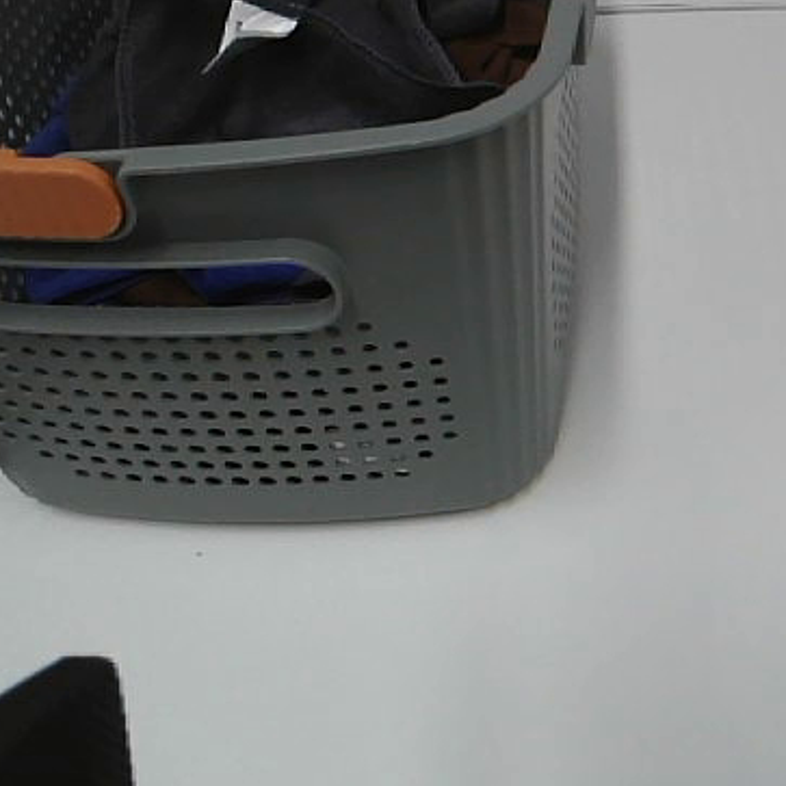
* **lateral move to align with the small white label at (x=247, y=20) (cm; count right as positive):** -11
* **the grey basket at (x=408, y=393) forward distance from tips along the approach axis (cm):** 25
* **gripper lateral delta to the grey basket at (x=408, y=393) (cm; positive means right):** -5
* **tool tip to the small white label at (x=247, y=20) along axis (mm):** 348
